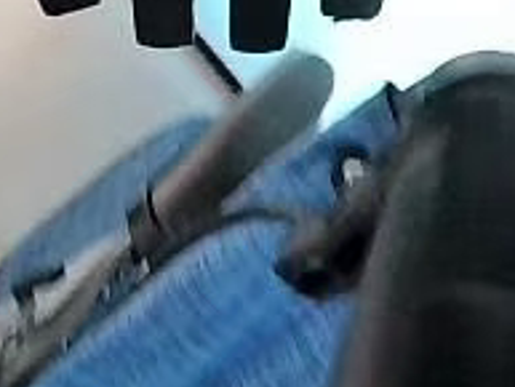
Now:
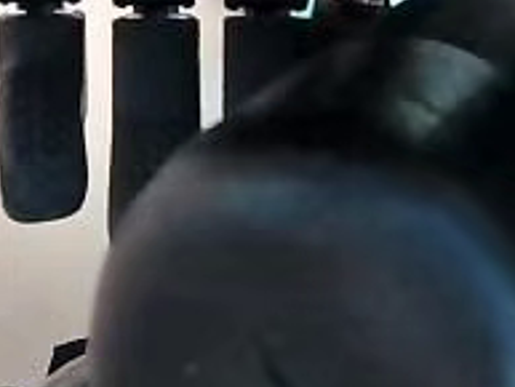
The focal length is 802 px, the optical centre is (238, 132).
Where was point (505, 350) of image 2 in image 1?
on the gripper
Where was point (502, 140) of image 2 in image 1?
on the gripper
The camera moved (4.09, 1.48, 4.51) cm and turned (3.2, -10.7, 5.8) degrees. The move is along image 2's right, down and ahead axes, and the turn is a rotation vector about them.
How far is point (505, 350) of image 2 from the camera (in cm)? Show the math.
Same point in image 1: it moves with the camera, so can't triangulate
Depth ≈ 5.4 cm
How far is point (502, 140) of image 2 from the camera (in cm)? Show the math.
Same point in image 1: it moves with the camera, so can't triangulate
Depth ≈ 6.7 cm
